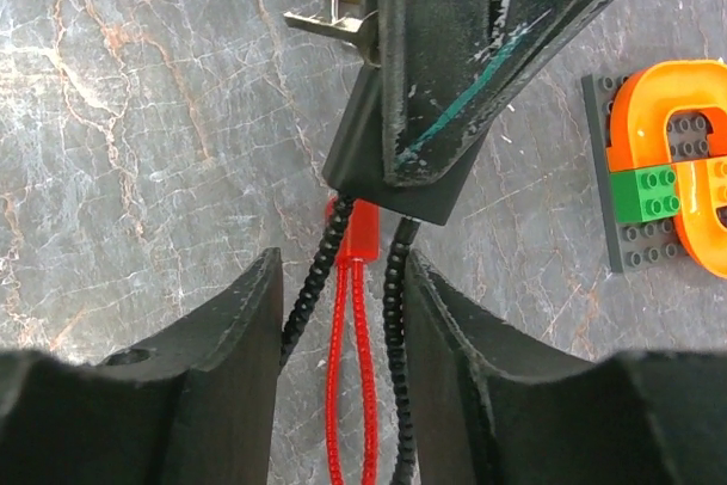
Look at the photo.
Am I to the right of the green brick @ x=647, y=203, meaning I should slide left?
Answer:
no
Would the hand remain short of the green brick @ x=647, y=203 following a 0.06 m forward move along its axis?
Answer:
yes
